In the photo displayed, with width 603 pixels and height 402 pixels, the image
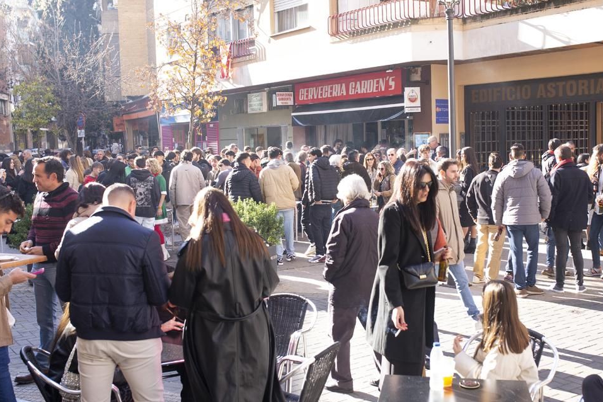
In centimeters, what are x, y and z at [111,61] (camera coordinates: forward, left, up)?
(3991, 1117, 820)

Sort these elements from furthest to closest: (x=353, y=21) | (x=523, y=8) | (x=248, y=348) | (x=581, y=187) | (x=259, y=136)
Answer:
(x=259, y=136)
(x=353, y=21)
(x=523, y=8)
(x=581, y=187)
(x=248, y=348)

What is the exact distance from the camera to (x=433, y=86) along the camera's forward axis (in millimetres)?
18001

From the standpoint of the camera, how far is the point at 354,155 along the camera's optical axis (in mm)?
12206

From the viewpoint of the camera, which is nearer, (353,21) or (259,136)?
(353,21)

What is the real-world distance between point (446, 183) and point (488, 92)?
34.4 ft

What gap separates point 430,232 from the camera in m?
4.85

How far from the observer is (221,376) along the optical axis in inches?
146

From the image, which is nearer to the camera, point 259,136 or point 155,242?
point 155,242

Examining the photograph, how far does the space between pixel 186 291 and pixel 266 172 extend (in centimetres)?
790

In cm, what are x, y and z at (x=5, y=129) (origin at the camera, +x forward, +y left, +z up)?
(4966, 2148, 520)

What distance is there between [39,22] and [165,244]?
27.1 meters

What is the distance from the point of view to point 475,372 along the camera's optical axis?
429 cm

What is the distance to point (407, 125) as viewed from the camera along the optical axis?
19.0 m

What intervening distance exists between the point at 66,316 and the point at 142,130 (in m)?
35.5

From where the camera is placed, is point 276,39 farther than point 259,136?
No

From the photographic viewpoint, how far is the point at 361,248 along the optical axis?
5.70 metres

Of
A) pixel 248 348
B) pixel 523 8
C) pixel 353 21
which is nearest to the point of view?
pixel 248 348

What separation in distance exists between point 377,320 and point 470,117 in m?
14.6

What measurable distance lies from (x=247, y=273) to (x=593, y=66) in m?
13.8

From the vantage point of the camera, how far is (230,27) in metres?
24.9

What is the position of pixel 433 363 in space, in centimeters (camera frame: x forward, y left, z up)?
(382, -75, -92)

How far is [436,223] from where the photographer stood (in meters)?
5.19
